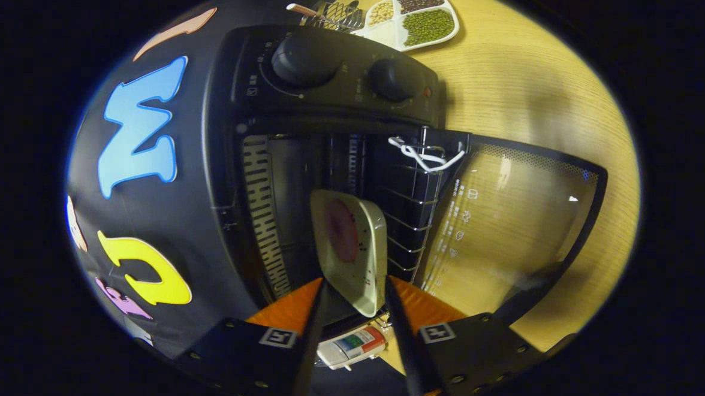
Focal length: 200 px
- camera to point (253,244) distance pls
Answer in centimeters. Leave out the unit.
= 9.9
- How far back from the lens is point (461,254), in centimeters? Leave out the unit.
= 14.9
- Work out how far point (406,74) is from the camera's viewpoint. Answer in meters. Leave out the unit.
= 0.096
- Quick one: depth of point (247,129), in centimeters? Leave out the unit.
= 7.8
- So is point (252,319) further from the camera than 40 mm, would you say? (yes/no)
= yes
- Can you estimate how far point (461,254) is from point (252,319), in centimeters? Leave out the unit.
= 17.3
